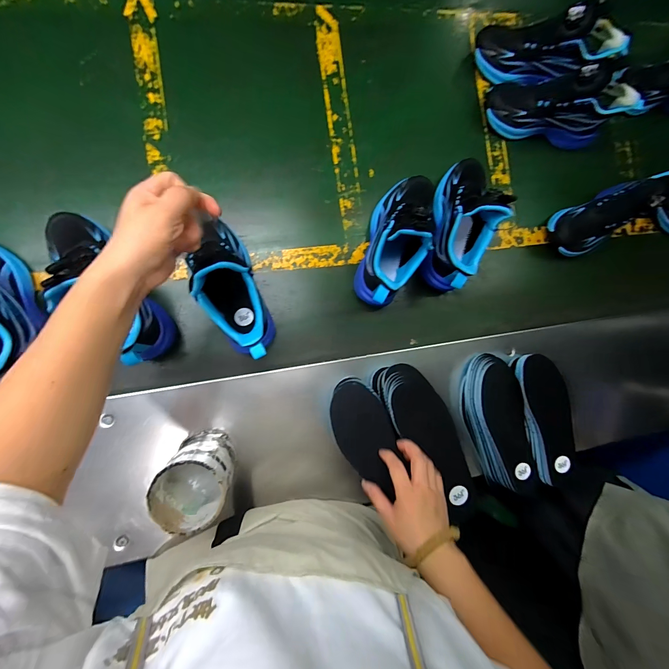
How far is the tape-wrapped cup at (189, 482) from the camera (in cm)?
41.3
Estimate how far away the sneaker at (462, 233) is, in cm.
50.2
